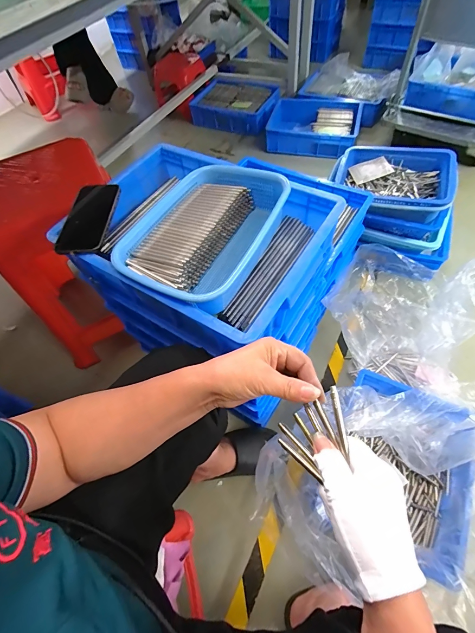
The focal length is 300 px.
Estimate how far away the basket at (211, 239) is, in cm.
50.2
